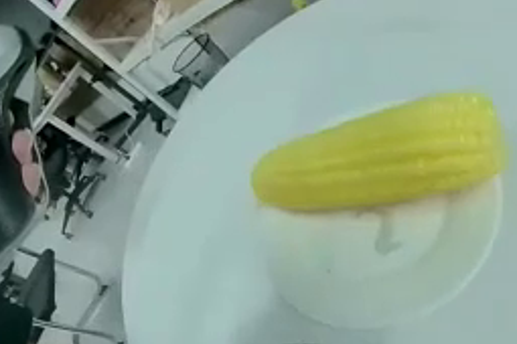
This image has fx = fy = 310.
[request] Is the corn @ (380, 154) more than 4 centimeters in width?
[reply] Yes
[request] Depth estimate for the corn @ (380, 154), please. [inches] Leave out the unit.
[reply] 6.1
